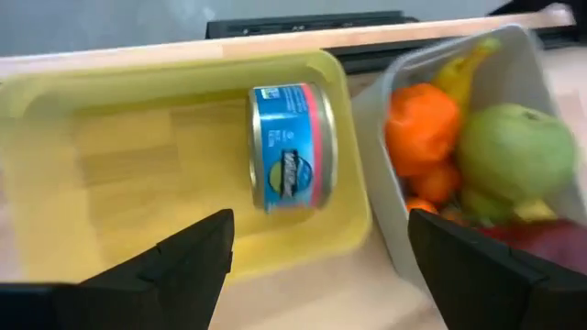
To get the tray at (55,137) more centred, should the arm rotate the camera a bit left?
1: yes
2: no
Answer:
1
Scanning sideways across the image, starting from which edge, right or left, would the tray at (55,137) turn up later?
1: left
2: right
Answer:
2
